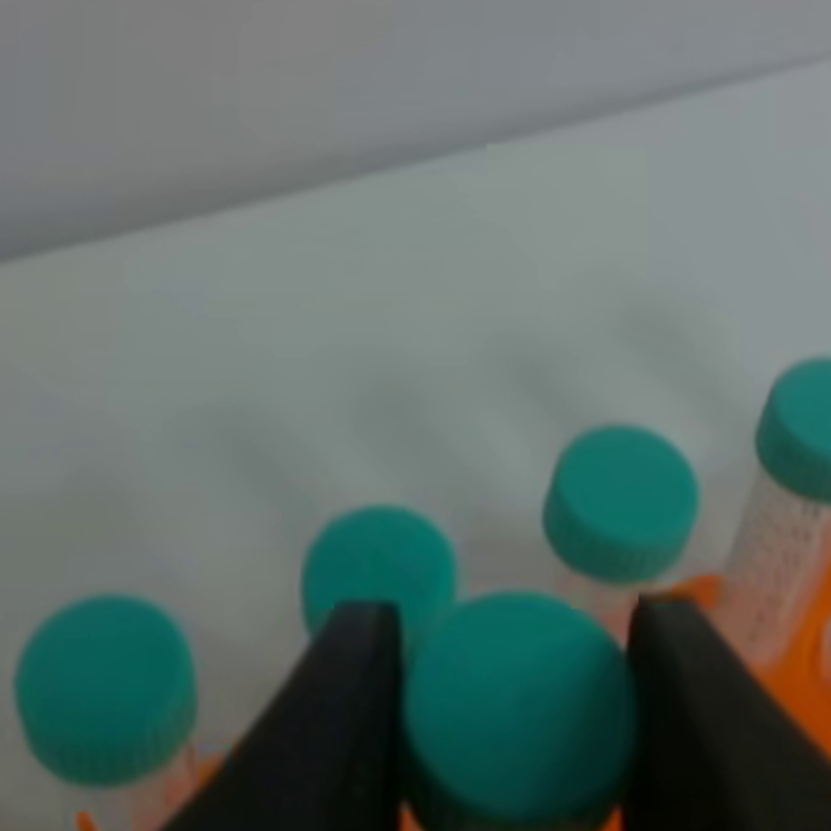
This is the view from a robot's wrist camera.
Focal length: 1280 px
To centre the test tube at pixel column 622, row 504 in view, should the wrist camera pan left or right?

Right.

Would moving the teal cap at pixel column 104, row 688 leftward in the camera view bring it horizontally closer to the test tube at pixel column 622, row 504?

No.

If this image loads line by line from the top down, which of the teal cap at pixel column 104, row 688 or the test tube at pixel column 622, row 504 appears on screen first?

The test tube.

Pulling the teal cap at pixel column 104, row 688 toward the side edge of the photo it's closest to: right or left?

Left.

